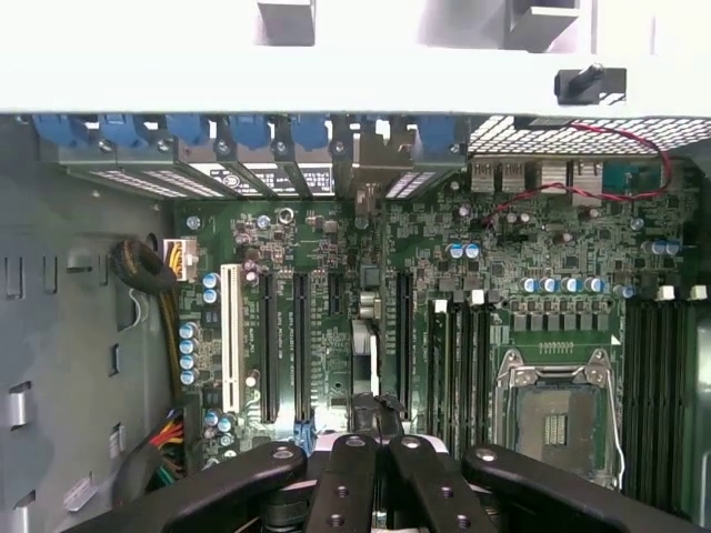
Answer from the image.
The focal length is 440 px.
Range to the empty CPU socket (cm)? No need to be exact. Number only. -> 27
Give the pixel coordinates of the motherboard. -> 323,238
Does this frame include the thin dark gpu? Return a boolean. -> False
